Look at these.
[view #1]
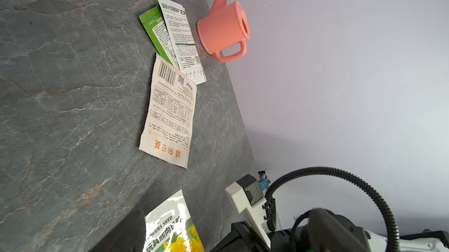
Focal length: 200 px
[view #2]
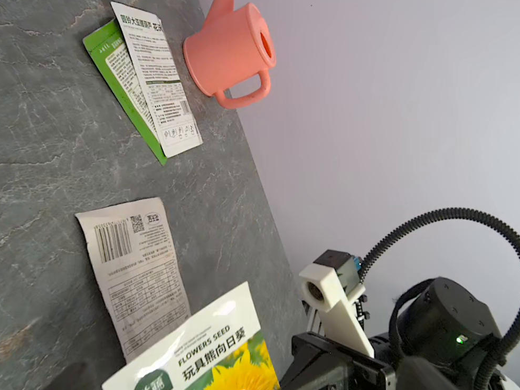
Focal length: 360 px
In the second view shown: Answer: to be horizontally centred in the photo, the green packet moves right.
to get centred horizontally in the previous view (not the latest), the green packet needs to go right.
